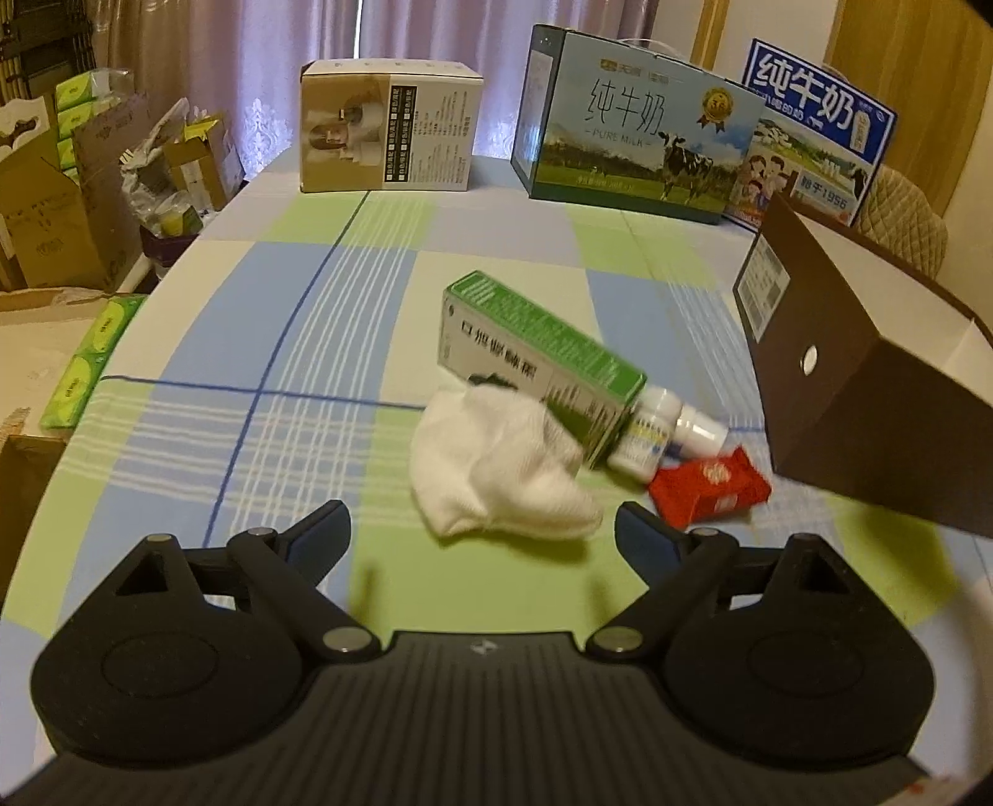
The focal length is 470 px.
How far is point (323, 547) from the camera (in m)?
0.117
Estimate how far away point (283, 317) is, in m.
0.295
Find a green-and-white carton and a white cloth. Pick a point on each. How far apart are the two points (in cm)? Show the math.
Green-and-white carton: pixel (501, 336), depth ~ 23.5 cm
White cloth: pixel (494, 460), depth ~ 17.8 cm
Offset in the image plane ~ 5.5 cm
Depth offset = 23.5 - 17.8 = 5.7 cm
Distance = sqrt(offset in the image plane**2 + depth offset**2) = sqrt(5.5**2 + 5.7**2) = 7.9 cm
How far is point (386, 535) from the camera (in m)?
0.204
